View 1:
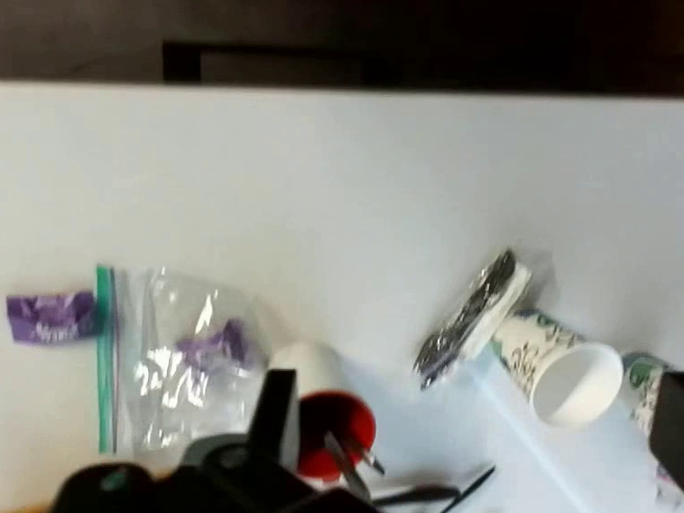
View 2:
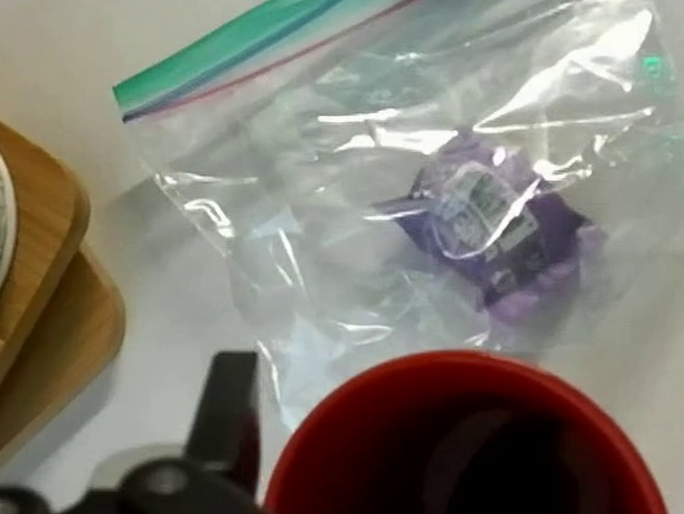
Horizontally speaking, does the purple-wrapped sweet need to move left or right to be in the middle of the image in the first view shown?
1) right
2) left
1

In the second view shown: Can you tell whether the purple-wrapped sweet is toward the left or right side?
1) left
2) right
2

